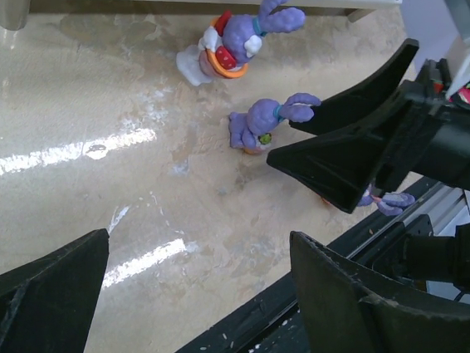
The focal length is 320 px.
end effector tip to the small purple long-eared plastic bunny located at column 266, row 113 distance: 17 centimetres
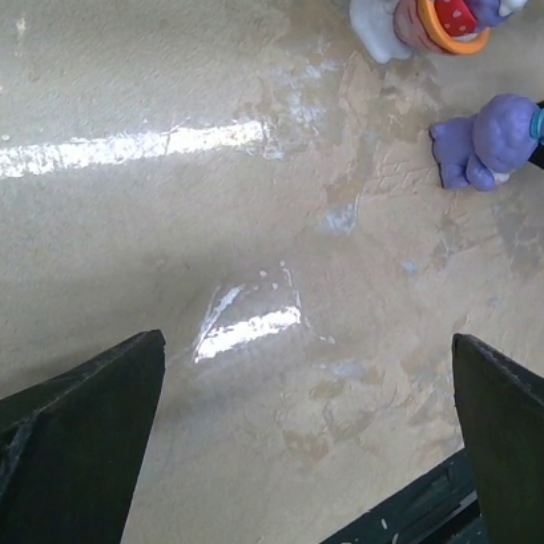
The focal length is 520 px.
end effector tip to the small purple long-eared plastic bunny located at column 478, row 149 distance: 15 centimetres
